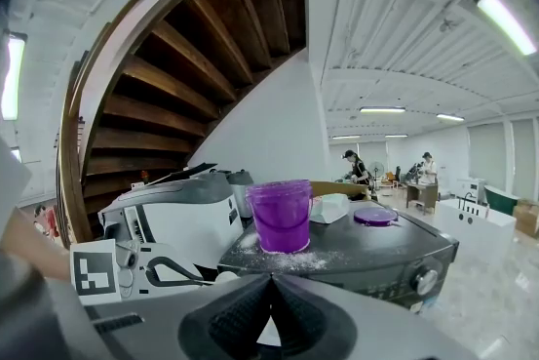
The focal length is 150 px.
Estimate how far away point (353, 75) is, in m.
1.73
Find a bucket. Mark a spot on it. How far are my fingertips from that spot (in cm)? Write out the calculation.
Where the fingertips would meet: at (262, 271), depth ≈ 10.7 cm
Bucket: at (282, 216), depth ≈ 32.3 cm
Ahead = object depth - fingertip depth = 32.3 - 10.7 = 21.6 cm
Right of the fingertips ≈ 3.0 cm
Down from the fingertips ≈ -2.3 cm
Total distance = √(ahead² + right² + down²) = √(21.6² + 3.0² + (-2.3)²) = 21.9 cm
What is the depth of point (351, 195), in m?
1.20
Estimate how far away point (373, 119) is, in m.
3.78
